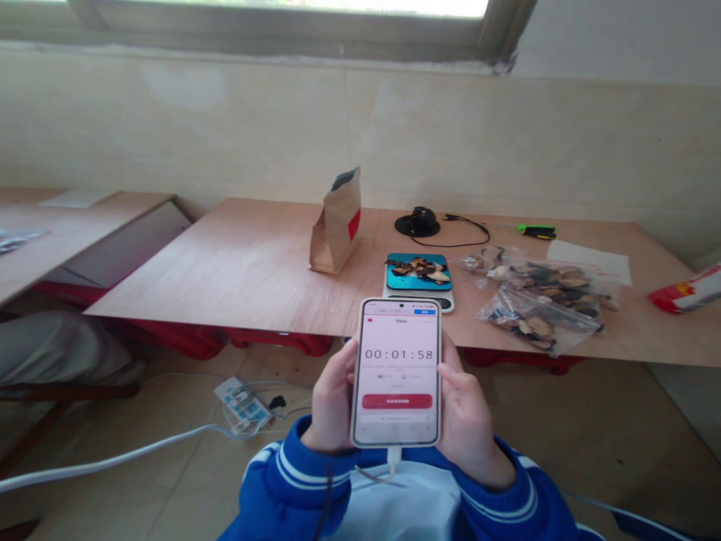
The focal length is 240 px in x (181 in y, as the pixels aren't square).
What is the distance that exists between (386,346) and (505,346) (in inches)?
10.90

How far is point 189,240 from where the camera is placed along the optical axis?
62.6cm

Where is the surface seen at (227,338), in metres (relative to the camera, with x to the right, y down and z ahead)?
(-0.542, 0.376, 1.052)

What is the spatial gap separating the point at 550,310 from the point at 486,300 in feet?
0.343

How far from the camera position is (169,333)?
835 millimetres

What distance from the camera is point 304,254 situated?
0.571 m

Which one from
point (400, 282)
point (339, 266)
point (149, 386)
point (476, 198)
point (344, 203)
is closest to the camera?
point (344, 203)

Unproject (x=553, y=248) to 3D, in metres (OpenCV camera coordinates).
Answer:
(0.486, -0.073, 0.557)

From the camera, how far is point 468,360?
91.4cm

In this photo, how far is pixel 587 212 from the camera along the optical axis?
617mm

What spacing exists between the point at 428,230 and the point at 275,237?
15.56 inches

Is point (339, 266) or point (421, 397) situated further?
point (339, 266)

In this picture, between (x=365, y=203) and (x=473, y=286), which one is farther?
(x=365, y=203)

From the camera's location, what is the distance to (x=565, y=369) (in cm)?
84.4

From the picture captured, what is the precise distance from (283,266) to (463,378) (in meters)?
0.458

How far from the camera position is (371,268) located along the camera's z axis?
53.5 cm

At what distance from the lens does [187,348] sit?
96.5 cm

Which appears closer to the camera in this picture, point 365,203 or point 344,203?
point 344,203

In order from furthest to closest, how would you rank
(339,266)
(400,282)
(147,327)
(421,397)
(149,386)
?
(149,386) > (147,327) > (339,266) > (400,282) > (421,397)

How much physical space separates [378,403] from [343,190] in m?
0.369

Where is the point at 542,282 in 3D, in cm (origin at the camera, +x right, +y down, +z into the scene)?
(32.0, 2.8, 39.1)

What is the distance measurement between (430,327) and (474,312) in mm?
259

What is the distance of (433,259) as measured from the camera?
0.503 metres
